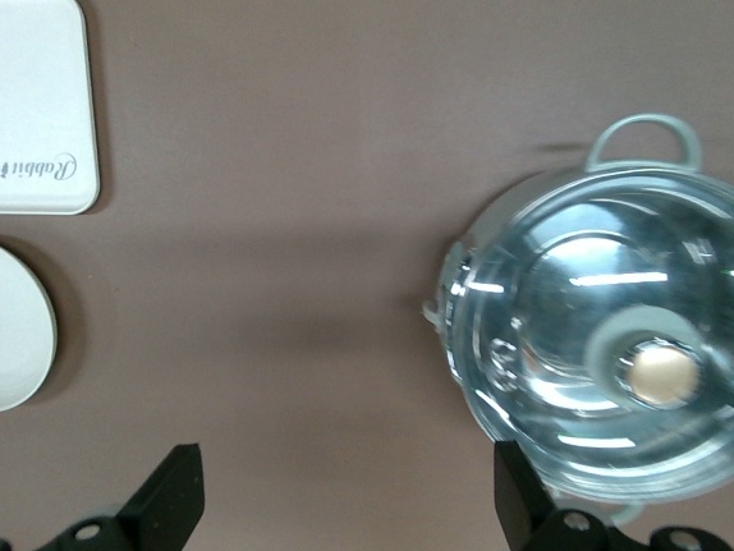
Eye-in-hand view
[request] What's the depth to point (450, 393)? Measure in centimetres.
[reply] 50.0 cm
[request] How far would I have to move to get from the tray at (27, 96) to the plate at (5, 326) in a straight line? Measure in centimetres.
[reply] 25.2 cm
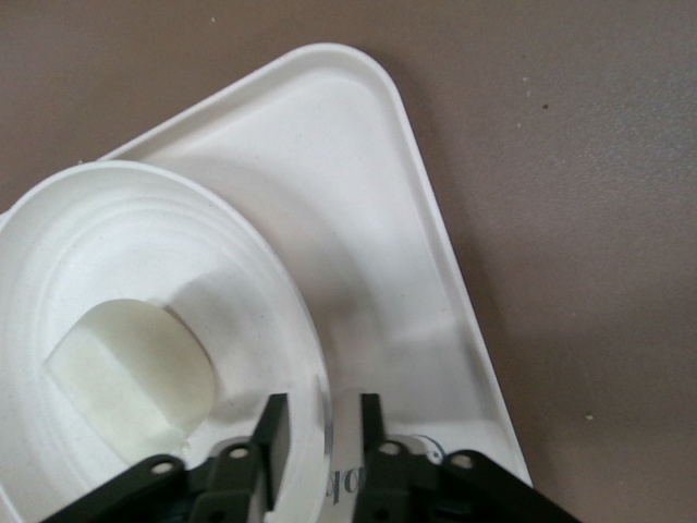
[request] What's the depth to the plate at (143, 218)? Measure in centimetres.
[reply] 18.2 cm
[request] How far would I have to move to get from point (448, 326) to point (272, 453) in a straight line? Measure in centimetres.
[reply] 7.7 cm
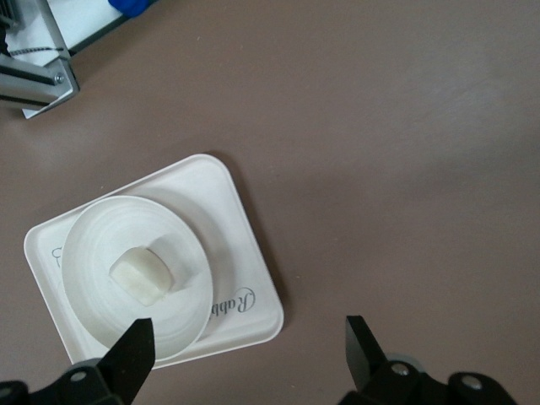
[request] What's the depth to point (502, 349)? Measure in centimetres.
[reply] 31.5 cm
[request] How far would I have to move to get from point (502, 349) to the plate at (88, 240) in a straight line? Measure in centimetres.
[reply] 46.4 cm
